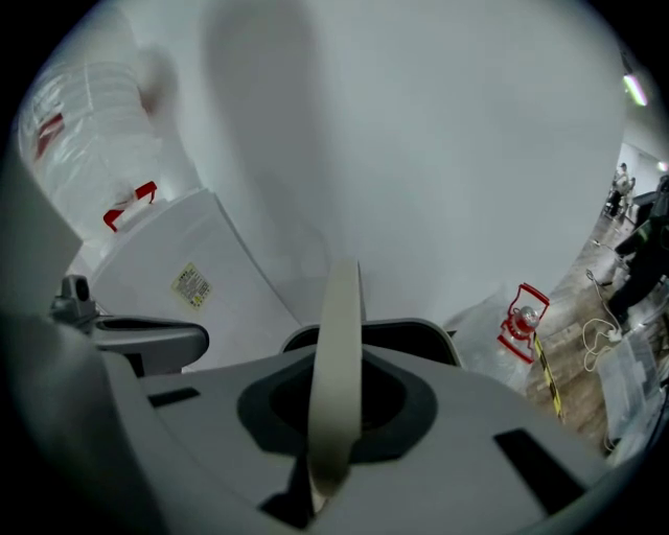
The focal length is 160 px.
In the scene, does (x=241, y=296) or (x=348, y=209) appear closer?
(x=348, y=209)

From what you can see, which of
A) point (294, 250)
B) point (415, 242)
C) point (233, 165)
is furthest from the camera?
point (294, 250)

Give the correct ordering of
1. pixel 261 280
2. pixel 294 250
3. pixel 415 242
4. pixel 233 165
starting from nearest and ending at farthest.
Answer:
pixel 233 165, pixel 415 242, pixel 294 250, pixel 261 280

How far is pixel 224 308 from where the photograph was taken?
281mm

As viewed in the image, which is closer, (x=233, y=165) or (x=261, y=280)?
(x=233, y=165)

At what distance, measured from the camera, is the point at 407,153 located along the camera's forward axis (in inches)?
8.10

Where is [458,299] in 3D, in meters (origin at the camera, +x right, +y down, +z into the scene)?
(0.406, 0.110, 0.443)

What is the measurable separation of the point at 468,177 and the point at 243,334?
1.881 feet

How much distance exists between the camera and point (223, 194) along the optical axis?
0.270 metres

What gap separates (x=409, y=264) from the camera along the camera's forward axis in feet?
1.197

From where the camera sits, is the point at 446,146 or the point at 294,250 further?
the point at 294,250

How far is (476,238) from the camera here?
11.40 inches

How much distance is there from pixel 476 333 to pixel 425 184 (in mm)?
456

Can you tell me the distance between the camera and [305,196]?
27.4 cm

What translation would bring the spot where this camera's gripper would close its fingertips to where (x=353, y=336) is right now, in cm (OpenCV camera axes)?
(1.7, -1.2, -2.0)

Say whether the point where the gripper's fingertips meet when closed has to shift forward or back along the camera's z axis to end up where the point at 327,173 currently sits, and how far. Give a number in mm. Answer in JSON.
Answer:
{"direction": "forward", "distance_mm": 137}

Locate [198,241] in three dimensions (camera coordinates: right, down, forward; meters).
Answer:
(-0.257, -0.046, 0.232)

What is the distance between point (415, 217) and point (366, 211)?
9.9 cm

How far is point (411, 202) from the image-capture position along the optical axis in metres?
0.262

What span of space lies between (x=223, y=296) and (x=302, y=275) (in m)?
0.203

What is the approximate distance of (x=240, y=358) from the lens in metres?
0.300

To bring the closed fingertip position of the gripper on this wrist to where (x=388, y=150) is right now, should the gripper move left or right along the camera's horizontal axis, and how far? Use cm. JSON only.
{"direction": "right", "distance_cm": 8.8}

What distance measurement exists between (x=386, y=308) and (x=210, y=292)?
48.9 centimetres

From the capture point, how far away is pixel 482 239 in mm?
288

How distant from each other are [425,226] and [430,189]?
0.076 m

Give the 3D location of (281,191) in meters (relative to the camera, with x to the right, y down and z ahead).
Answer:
(-0.103, -0.140, 0.268)

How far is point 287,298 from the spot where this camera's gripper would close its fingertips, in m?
0.425
